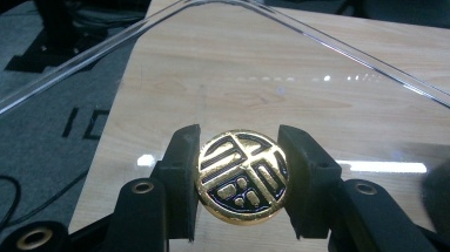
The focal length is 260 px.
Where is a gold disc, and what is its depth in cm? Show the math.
Location: (241, 178)
Edges: (196, 177), (288, 177)
Apparent size = 288 - 196 = 92 px
Actual size ≈ 3.2 cm
Distance = focal length * actual size / apparent size = 260 * 3.2 / 92 = 9.0 cm
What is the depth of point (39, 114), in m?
0.960
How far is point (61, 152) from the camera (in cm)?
87.5
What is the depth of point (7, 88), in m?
1.018
